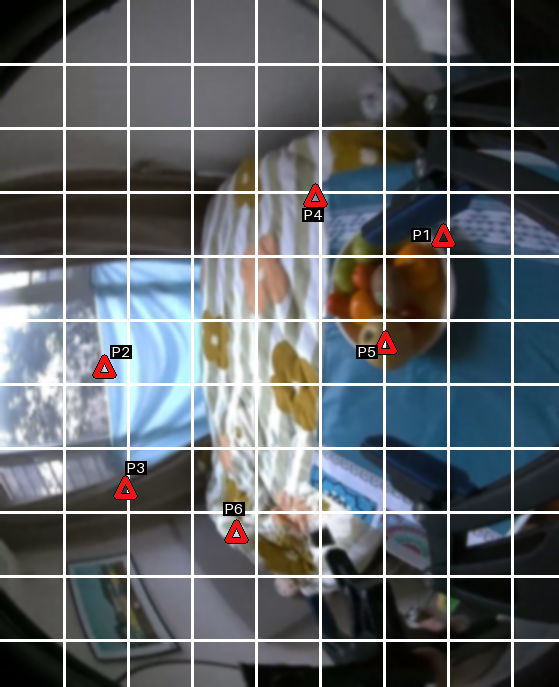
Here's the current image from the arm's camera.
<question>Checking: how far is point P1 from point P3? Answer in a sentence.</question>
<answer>I get 189.0 cm.</answer>
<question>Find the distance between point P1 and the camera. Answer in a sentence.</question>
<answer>The depth is 29.8 cm.</answer>
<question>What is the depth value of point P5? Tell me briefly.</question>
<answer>30.3 cm or so.</answer>
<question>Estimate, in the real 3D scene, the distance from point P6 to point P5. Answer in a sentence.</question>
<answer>My estimate is 114.7 cm.</answer>
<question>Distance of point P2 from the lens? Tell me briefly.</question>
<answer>125.2 cm, roughly.</answer>
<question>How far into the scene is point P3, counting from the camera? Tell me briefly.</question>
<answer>Depth: 122.4 cm.</answer>
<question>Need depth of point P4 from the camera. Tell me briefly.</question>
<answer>Approximately 67.8 cm.</answer>
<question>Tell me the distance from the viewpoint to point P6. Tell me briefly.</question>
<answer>Close to 96.0 cm.</answer>
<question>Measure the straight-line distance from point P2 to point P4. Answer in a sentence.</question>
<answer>My estimate is 141.9 cm.</answer>
